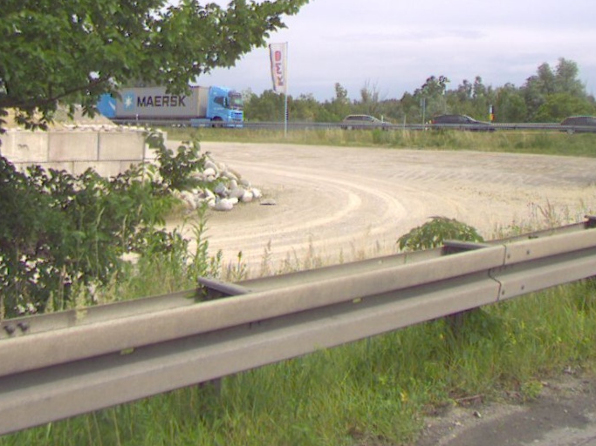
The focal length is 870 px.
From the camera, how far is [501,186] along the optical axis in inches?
1425

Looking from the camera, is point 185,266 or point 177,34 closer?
point 177,34

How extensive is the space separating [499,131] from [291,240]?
163 feet

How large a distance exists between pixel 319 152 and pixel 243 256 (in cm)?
3545

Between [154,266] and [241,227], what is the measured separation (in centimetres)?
616

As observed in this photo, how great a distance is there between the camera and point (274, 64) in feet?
229

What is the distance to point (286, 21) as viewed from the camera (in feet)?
19.7

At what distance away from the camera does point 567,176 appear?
4089cm

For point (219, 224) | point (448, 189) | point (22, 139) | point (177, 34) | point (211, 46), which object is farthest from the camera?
point (448, 189)

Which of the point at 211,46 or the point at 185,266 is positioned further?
the point at 185,266

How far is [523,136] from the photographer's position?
6652 centimetres

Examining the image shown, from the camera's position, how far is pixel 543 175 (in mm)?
40658

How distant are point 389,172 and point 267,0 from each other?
3421cm

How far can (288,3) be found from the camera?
19.3 feet

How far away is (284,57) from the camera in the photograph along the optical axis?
6906 centimetres

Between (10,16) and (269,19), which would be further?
(269,19)

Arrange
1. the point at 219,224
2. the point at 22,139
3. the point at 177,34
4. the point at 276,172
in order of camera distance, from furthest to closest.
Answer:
the point at 276,172
the point at 219,224
the point at 22,139
the point at 177,34

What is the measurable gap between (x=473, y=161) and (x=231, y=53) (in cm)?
4337

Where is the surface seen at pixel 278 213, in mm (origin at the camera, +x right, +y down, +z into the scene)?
(-608, -263, 25952)

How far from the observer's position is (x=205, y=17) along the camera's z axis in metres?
6.30

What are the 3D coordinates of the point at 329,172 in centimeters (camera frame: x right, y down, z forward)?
(134, -220, 3989)

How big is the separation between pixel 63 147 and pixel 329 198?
10403mm

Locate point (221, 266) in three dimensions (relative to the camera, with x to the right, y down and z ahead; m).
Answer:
(-1.51, 0.82, 16.93)
